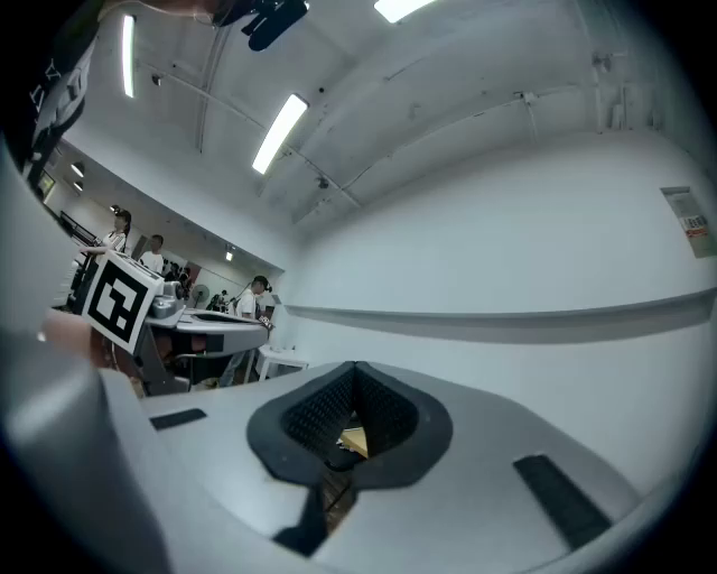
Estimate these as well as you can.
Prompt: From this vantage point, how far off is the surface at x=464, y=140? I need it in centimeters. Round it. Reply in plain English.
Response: Seen from the camera, the surface at x=464, y=140 lies at a depth of 127 centimeters.

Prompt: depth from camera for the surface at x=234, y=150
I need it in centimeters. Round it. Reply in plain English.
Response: Seen from the camera, the surface at x=234, y=150 lies at a depth of 211 centimeters.

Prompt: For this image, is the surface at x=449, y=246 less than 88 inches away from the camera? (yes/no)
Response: yes

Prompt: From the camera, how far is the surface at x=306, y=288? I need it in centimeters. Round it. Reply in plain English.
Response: From the lens, the surface at x=306, y=288 is about 276 centimeters away.

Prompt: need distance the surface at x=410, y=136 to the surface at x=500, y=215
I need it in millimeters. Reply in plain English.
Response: A string stretched from the surface at x=410, y=136 to the surface at x=500, y=215 would measure 1381 millimeters.

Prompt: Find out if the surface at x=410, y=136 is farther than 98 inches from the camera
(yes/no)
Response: no

